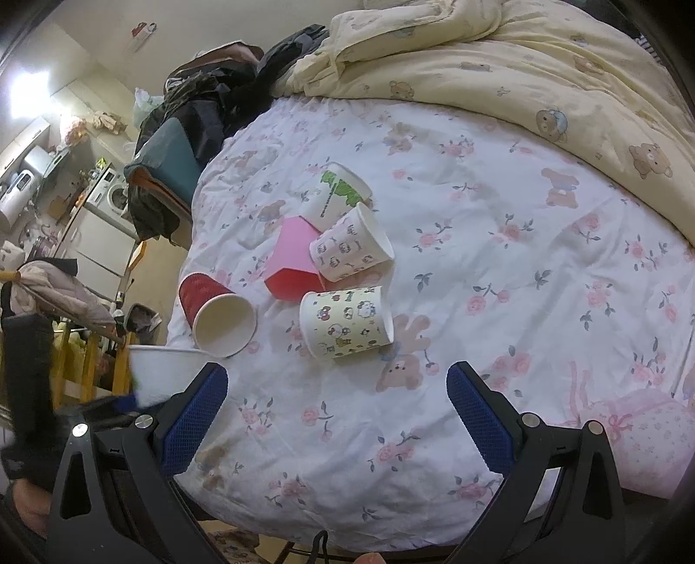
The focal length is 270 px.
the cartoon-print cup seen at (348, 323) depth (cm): 22.0
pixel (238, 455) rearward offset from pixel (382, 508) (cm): 7.7
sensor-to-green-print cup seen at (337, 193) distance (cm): 30.6
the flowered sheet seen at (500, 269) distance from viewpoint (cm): 22.8
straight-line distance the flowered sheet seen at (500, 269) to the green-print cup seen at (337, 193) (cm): 20.2
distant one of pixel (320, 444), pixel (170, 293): pixel (170, 293)
